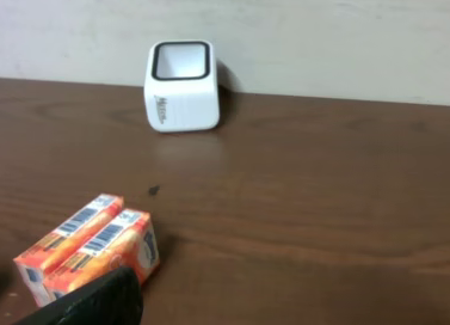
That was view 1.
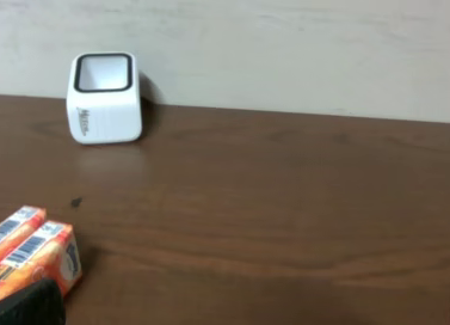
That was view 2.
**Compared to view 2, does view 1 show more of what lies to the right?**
No

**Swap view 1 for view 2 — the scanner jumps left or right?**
Left

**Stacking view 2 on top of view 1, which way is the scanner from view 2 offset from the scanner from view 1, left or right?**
Left

